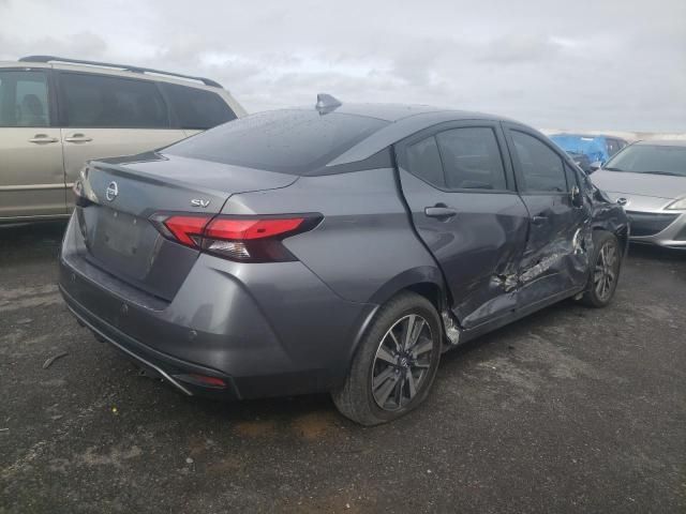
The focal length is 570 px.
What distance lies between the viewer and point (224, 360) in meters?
2.18

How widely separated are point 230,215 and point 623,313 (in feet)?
13.0

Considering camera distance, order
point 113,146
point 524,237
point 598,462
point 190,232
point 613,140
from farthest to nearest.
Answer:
point 613,140 → point 113,146 → point 524,237 → point 598,462 → point 190,232

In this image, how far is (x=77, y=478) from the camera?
225 centimetres

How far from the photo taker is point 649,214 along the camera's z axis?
21.9ft

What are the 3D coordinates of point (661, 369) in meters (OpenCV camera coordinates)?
(2.09, 0.74, 3.71)

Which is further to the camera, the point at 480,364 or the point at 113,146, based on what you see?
the point at 113,146

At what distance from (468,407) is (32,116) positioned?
4.55 m

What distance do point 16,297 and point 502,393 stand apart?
3.52 m

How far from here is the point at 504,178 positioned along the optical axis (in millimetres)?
3508

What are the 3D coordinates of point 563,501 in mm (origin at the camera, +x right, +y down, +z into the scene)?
(909, 1011, 2334)

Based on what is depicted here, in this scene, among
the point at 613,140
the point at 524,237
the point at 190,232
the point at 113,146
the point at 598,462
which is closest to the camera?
the point at 190,232

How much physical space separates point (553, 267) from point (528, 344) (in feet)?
1.87

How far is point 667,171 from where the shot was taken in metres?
7.64

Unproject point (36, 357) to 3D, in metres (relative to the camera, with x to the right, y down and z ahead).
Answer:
(-1.76, 0.58, 3.26)

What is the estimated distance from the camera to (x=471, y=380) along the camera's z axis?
336 centimetres

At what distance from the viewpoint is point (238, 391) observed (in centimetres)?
226

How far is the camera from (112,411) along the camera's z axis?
2736 millimetres

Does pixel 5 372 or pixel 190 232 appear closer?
pixel 190 232

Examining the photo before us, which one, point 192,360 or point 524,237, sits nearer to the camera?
point 192,360

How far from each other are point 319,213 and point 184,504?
124 cm

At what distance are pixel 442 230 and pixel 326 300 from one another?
0.85 metres

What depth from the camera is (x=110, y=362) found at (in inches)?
127
